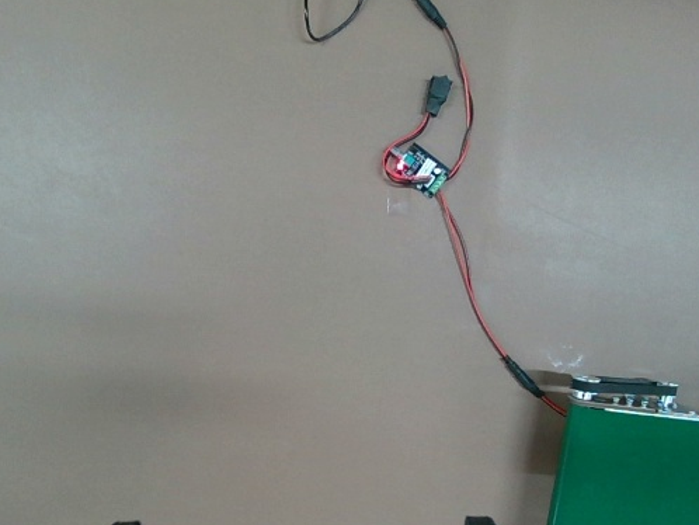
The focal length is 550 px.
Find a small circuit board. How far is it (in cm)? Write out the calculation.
Position in the image: (416, 164)
Edge pixels: (404, 154), (441, 185)
Size in the image = √((441 − 404)² + (185 − 154)²) = 48 px
Actual size ≈ 4.9 cm
Distance from the camera = focal length × actual size / size in the image = 550 × 4.9 / 48 = 56.1 cm
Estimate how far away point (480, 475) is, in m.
0.608
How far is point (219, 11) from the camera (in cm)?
54.3
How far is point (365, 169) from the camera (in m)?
0.564
